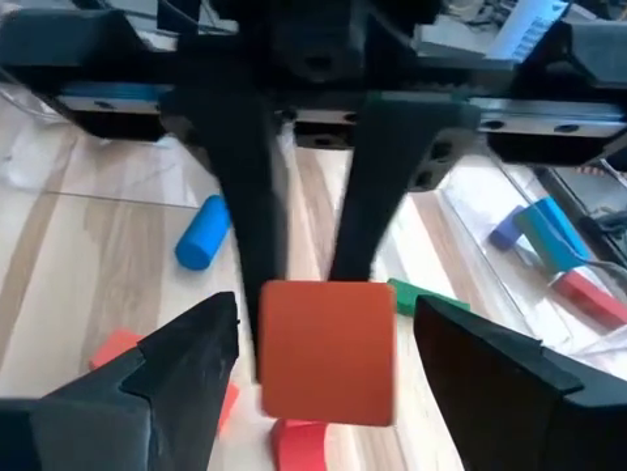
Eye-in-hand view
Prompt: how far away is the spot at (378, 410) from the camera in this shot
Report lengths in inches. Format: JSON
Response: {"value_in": 3.5}

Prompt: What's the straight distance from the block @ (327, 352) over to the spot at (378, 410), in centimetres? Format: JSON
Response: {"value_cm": 1.6}

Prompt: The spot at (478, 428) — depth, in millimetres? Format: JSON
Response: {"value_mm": 78}

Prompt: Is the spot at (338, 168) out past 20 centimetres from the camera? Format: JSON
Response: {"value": true}

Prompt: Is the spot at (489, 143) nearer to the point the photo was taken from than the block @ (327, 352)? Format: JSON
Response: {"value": false}

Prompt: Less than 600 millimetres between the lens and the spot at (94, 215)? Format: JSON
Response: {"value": true}

